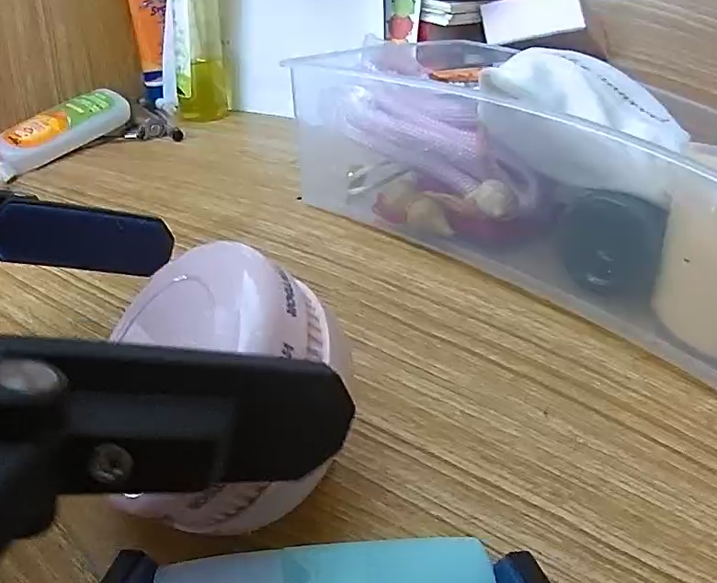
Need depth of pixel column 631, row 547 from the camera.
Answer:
12.0 cm
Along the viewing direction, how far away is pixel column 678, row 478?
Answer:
13.9 cm
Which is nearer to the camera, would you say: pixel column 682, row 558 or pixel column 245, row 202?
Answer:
pixel column 682, row 558
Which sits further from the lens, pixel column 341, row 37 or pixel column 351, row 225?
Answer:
pixel column 341, row 37
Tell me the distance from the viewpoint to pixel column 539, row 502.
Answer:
13.2 cm
